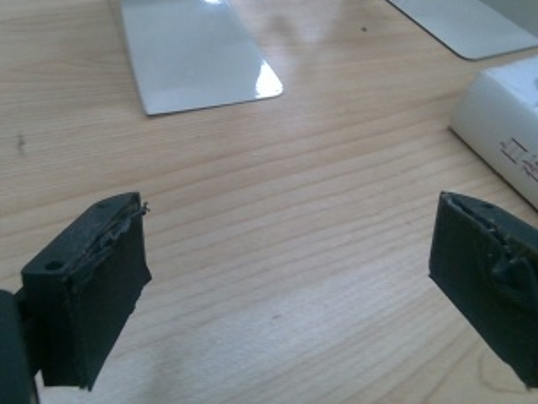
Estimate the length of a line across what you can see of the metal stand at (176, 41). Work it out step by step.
Actual size ~ 8.3 cm
Endpoints: (127, 50), (245, 30)
Apparent size = sqrt((245 - 127)**2 + (50 - 30)**2) = 120 px
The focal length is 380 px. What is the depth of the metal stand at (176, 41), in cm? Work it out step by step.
Distance = focal length * actual size / apparent size = 380 * 8.3 / 120 = 26.3 cm
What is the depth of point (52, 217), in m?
0.164
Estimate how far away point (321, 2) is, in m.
0.308
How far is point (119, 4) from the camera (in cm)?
25.4
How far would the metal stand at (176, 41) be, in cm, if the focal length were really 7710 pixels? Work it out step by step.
Distance = focal length * actual size / apparent size = 7710 * 8.3 / 120 = 533.3 cm
